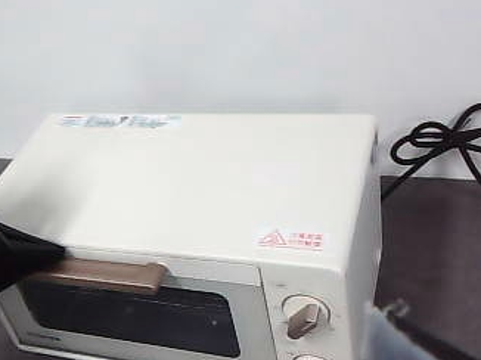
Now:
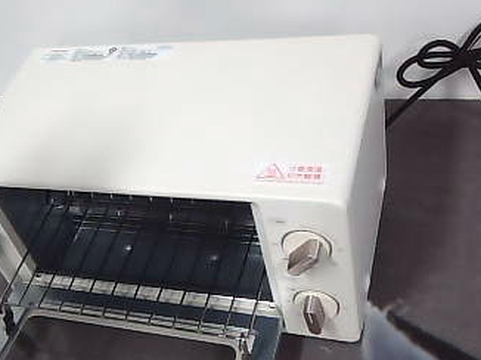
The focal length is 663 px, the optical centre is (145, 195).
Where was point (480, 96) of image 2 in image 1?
[470, 176]
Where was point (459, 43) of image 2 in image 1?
[450, 125]
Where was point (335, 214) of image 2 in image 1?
[334, 281]
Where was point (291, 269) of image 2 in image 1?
[291, 333]
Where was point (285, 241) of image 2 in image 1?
[285, 304]
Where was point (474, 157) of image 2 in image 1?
[465, 233]
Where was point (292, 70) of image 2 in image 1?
[294, 143]
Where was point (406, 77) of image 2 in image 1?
[399, 155]
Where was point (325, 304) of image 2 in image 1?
out of view
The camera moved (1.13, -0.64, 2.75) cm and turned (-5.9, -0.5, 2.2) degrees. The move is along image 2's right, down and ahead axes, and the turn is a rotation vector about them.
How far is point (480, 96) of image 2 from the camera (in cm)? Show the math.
Same point in image 1: (470, 176)
Lens distortion: small
Without the rotation = (470, 176) rotated by (5.9, 0.5, -2.2) degrees = (478, 94)
Disparity in x = 478 - 480 = -2 px, too small to triangulate
Depth ≈ 77.9 cm
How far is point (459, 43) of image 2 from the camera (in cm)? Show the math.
Same point in image 1: (450, 125)
Lens distortion: small
Without the rotation = (450, 125) rotated by (5.9, 0.5, -2.2) degrees = (458, 42)
Disparity in x = 458 - 459 = -1 px, too small to triangulate
Depth ≈ 73.7 cm
